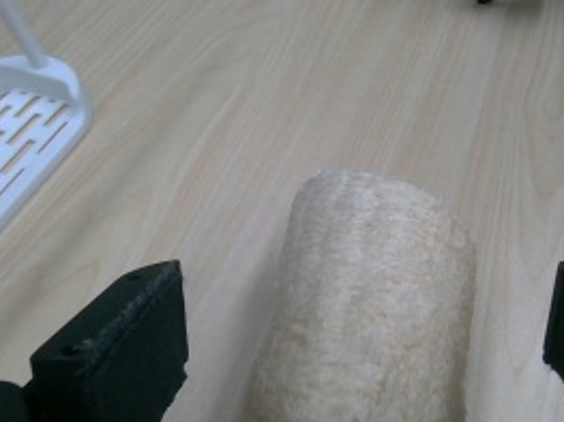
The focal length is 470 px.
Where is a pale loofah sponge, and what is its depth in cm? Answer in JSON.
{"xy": [352, 416], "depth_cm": 9.9}
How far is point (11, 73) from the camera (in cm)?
23.3
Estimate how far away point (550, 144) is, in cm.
22.3
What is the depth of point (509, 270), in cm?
18.7
